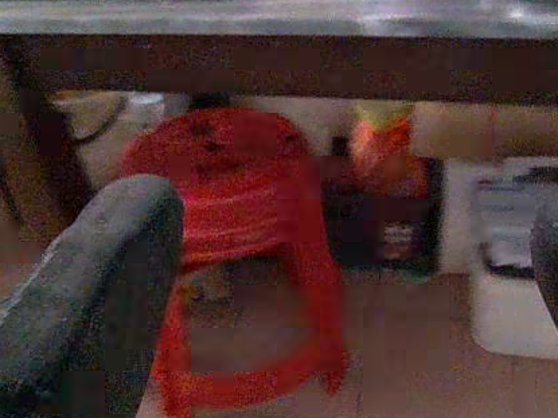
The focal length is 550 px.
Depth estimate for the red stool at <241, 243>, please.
79.9 cm
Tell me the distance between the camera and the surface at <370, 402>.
99.4 cm
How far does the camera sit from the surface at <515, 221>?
94.9 cm
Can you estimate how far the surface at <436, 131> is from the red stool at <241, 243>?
48.1 cm
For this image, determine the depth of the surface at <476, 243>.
94.2 cm
